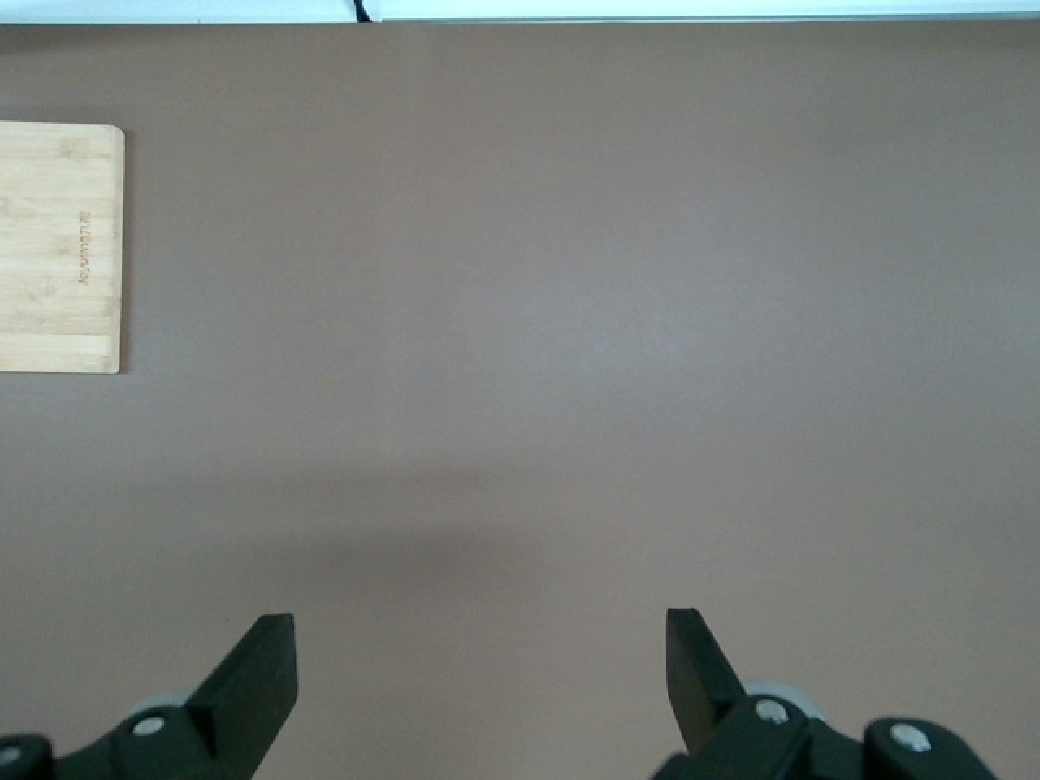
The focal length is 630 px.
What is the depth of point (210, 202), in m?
0.615
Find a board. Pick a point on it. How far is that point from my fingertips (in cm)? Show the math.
Where the fingertips would meet: pixel (482, 621), depth ≈ 16.4 cm
Board: pixel (59, 169), depth ≈ 60.2 cm
Forward = object depth - fingertip depth = 60.2 - 16.4 = 43.8 cm
Right of the fingertips ≈ -43.8 cm
Down from the fingertips ≈ -27.5 cm
Total distance = √(forward² + right² + down²) = √(43.8² + (-43.8)² + (-27.5)²) = 67.8 cm
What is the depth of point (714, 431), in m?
0.616
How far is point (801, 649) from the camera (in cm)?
61.9
